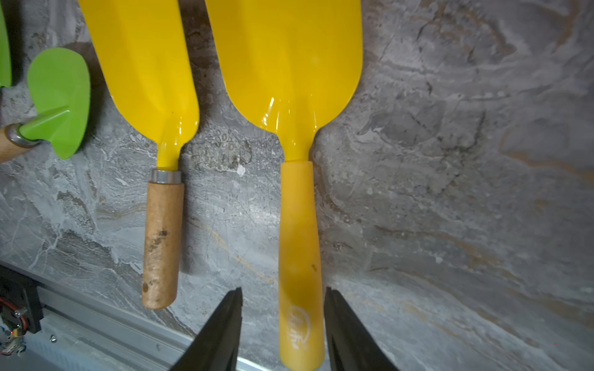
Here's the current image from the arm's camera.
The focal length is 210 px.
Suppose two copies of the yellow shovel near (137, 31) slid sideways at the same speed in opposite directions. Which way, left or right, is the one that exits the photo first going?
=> left
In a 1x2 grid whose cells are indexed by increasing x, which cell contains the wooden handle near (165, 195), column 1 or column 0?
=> column 0
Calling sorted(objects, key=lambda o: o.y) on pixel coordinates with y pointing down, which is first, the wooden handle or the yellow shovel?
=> the yellow shovel
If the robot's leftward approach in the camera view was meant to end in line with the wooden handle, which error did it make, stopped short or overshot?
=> stopped short
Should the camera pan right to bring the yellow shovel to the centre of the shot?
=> no
